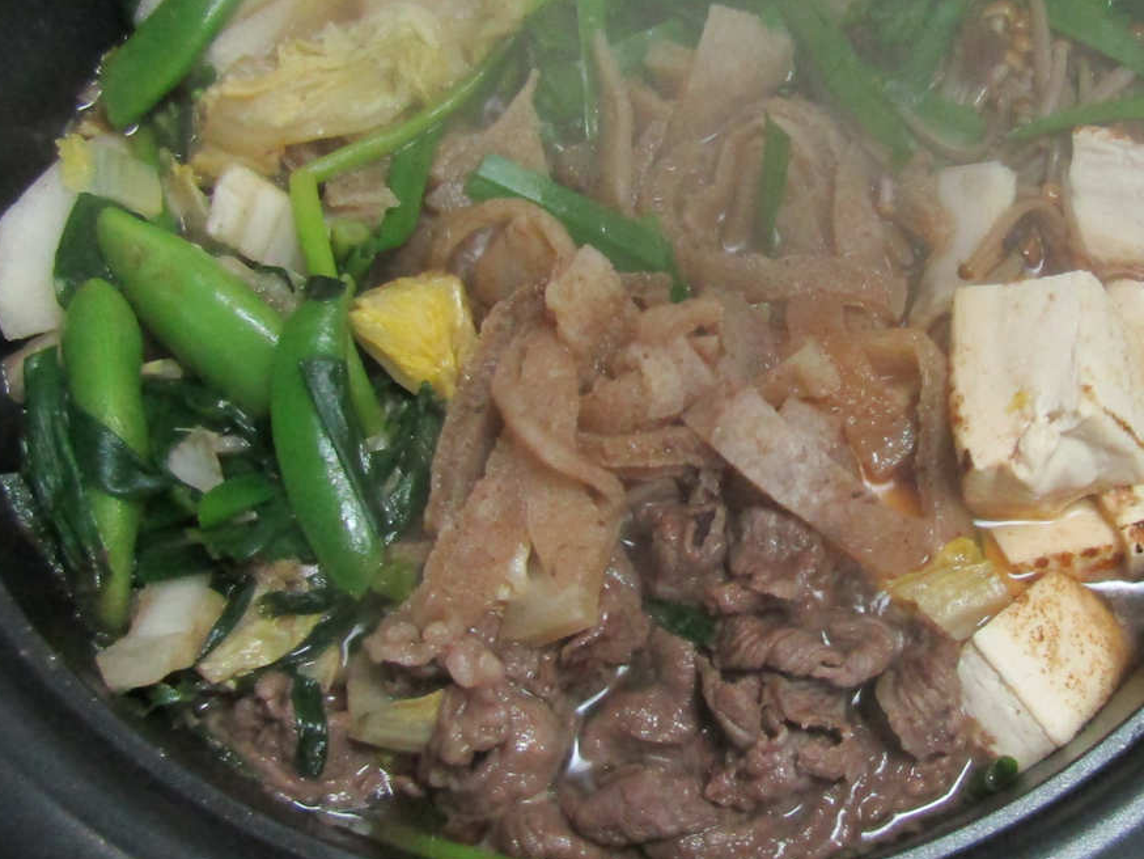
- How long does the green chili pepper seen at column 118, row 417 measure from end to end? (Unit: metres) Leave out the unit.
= 0.068
